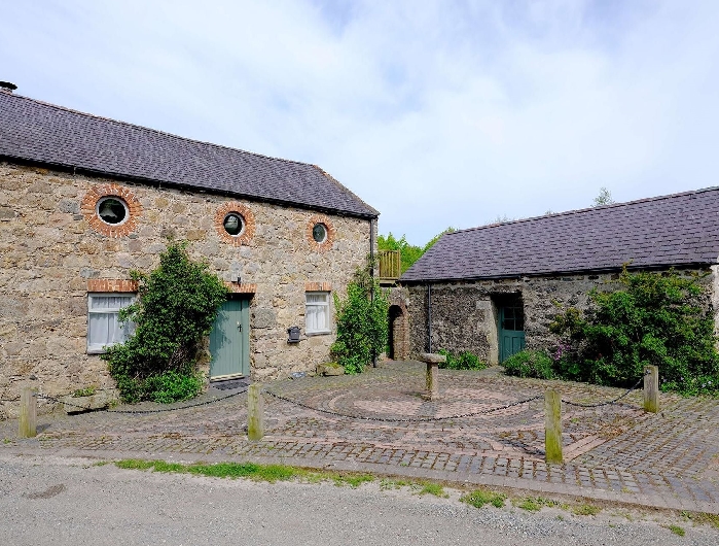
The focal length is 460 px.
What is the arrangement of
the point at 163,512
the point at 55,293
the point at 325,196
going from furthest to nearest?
the point at 325,196 > the point at 55,293 > the point at 163,512

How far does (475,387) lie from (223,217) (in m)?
7.71

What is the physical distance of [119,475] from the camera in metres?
5.62

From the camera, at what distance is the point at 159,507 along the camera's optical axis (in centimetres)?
473

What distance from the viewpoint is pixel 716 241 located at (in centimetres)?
1112

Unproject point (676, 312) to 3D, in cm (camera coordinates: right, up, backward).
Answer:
(735, -93, -1091)

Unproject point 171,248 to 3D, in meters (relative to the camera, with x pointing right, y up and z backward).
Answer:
(-4.41, 0.56, -10.47)

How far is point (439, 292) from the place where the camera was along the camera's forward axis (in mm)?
16477

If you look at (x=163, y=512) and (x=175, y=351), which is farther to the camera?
(x=175, y=351)

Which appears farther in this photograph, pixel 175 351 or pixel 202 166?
pixel 202 166

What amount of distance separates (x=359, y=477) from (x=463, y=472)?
1300mm

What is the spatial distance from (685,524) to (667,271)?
855 centimetres

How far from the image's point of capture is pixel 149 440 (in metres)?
7.10

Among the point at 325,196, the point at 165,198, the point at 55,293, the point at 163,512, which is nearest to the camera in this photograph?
the point at 163,512

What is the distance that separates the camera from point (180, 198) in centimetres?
1096

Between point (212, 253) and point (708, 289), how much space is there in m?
11.7

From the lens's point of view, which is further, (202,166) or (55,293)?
(202,166)

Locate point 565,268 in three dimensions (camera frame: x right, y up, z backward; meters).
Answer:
(5.85, 0.12, -13.29)

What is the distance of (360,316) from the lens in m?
14.1

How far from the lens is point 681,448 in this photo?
6703 mm

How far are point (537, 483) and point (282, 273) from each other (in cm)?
879

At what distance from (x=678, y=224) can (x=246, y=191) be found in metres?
11.5

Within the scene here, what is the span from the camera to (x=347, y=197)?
50.2ft
